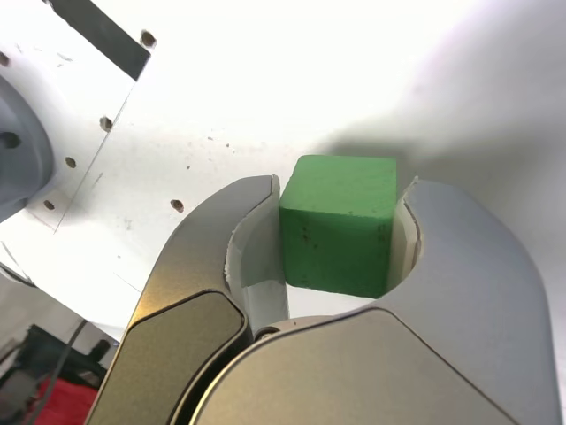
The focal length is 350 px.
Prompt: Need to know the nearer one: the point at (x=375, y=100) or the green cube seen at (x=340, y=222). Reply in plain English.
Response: Measured from the camera, the closer of the point at (x=375, y=100) and the green cube seen at (x=340, y=222) is the green cube seen at (x=340, y=222).

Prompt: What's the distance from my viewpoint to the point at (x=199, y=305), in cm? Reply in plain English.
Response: The camera sees the point at (x=199, y=305) at a depth of 7.2 centimetres.

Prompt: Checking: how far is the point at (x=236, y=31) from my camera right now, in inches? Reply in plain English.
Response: From the lens, the point at (x=236, y=31) is about 6.4 inches away.

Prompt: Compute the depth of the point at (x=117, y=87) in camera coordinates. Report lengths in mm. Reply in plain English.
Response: The distance from the camera to the point at (x=117, y=87) is 197 millimetres.

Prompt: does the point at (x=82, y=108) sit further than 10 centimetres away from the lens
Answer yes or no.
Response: Yes.

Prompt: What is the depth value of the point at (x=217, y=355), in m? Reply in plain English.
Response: The camera is separated from the point at (x=217, y=355) by 0.063 metres.

